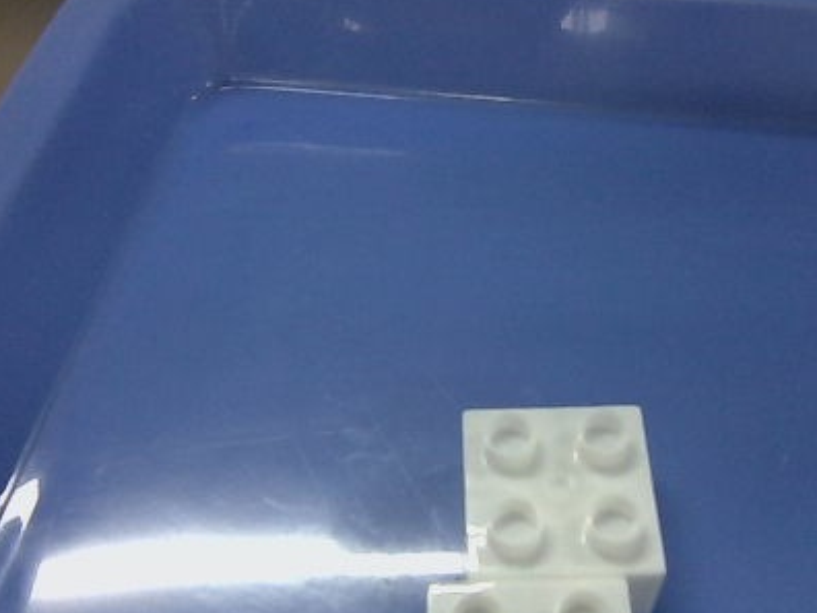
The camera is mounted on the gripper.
What depth does the camera see the tray at (304, 199) at? I need it in centimetres. Tell me briefly.
I'd estimate 23.1 cm.
From this photo, how wide is the block at (558, 477)? I need it in centimetres. Tell me briefly.
Probably around 3.2 cm.
